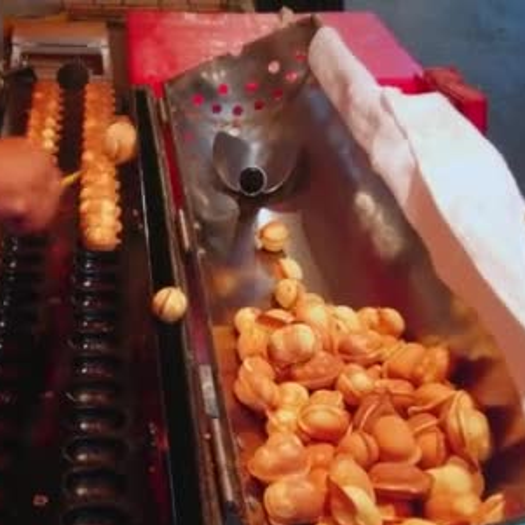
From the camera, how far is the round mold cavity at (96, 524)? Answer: 0.762 meters
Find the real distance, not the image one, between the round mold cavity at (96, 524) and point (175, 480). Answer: 0.074 meters
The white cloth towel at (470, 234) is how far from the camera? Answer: 0.911 meters
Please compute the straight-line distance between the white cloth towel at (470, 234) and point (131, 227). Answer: 0.296 meters
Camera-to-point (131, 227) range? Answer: 1.027 meters
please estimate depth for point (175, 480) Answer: 0.805 meters
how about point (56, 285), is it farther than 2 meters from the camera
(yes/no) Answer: no
